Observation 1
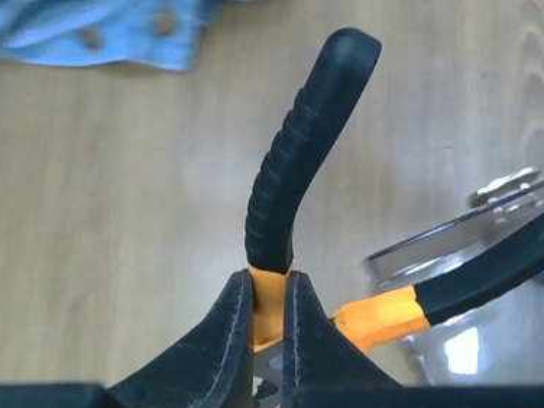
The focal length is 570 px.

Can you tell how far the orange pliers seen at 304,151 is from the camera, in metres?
0.122 m

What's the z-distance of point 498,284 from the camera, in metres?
0.135 m

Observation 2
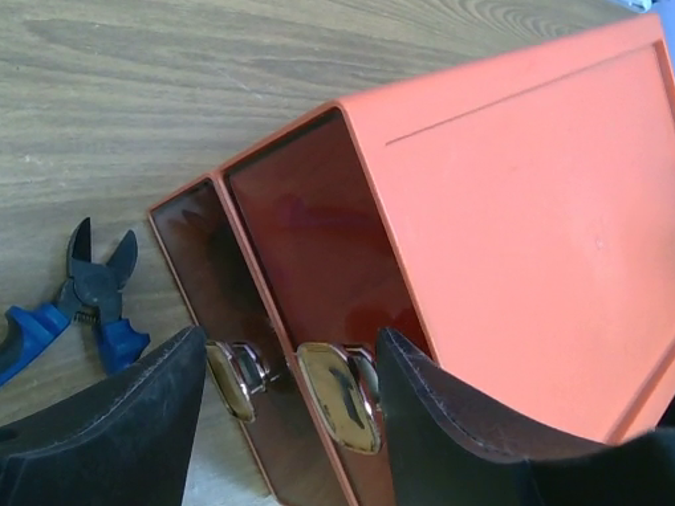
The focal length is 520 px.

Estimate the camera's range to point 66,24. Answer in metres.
0.231 m

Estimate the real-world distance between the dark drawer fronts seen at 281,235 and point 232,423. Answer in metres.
0.139 m

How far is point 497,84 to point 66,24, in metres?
0.190 m

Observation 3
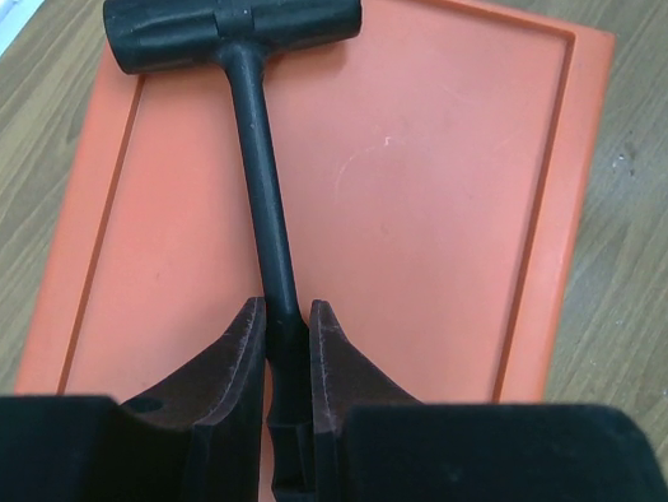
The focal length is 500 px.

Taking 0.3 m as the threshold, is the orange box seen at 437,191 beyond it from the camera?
no

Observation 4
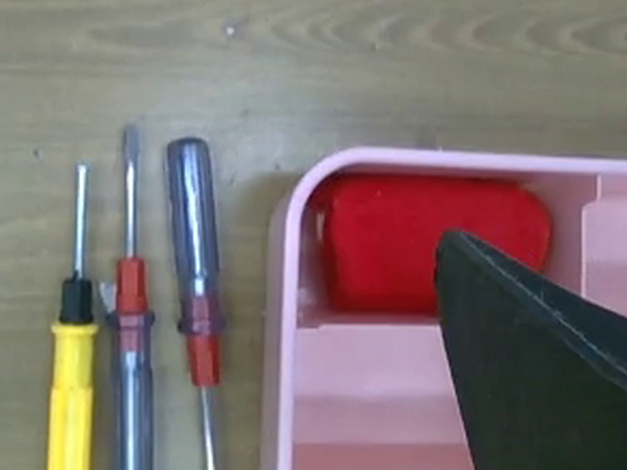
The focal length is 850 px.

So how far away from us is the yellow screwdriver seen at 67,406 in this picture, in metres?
0.337 m

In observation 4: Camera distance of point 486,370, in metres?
0.128 m

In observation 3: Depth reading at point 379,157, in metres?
0.161 m

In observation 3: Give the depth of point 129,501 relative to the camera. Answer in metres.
0.042 m

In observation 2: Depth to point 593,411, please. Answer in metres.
0.189 m

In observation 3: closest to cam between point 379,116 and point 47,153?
point 379,116

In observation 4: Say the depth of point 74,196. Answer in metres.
0.354 m

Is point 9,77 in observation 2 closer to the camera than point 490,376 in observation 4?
no

